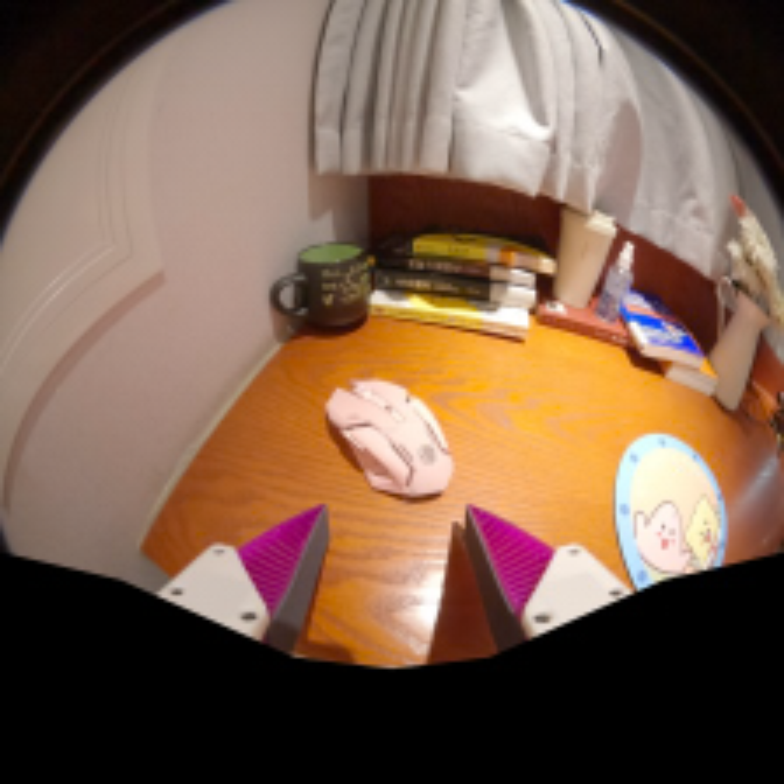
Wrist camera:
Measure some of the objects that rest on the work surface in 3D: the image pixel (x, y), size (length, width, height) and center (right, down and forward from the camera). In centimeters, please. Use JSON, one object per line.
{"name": "pink computer mouse", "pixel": [400, 446], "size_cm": [11.4, 6.2, 3.9], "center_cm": [-0.3, 3.4, 23.9]}

